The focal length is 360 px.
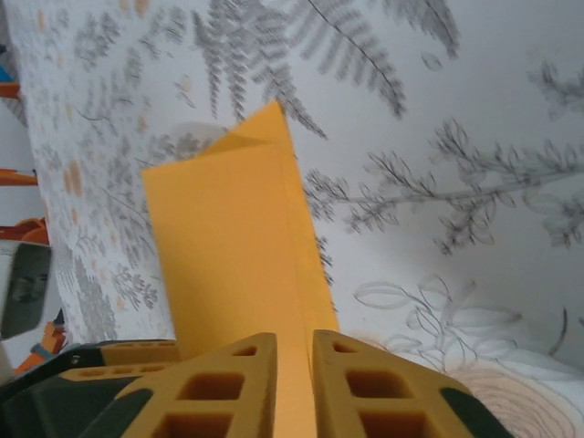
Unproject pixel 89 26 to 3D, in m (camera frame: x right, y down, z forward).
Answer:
(-0.152, -0.144, 0.267)

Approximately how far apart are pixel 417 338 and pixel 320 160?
0.215 feet

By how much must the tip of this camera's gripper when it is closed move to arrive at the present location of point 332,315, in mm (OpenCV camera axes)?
(14, 2, 39)

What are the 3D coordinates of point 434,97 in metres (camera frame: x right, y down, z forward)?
(0.037, -0.031, 0.093)

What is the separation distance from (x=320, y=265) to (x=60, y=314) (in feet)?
2.246

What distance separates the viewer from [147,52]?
0.206 metres

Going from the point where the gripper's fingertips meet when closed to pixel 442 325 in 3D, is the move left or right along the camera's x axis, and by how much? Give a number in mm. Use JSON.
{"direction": "right", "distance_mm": 42}

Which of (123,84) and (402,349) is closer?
(402,349)

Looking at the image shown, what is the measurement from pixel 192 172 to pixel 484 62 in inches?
4.53

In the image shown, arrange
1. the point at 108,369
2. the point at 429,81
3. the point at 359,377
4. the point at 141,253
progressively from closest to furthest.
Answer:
the point at 359,377
the point at 429,81
the point at 108,369
the point at 141,253

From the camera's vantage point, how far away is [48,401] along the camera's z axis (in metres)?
0.129

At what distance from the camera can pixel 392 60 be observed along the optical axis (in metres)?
0.100

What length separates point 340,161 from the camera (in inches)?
4.68

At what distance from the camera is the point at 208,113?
0.561ft

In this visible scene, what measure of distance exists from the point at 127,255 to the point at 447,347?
0.262 meters

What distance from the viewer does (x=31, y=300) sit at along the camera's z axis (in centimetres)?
17.6

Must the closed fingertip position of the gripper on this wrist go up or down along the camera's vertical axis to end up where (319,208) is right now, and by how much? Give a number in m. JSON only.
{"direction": "up", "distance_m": 0.038}

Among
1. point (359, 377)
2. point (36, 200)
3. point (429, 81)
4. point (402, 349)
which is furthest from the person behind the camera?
point (36, 200)

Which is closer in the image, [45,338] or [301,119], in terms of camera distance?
[301,119]

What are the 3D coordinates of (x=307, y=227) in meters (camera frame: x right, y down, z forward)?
(0.006, 0.003, 0.134)

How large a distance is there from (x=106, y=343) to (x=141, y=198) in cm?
9.6

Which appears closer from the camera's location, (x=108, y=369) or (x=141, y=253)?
(x=108, y=369)

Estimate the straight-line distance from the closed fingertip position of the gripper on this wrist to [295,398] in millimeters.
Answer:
74

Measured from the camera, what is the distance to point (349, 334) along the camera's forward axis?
129mm

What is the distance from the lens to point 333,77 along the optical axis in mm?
115

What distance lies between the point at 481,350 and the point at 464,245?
0.029 m

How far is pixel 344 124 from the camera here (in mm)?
115
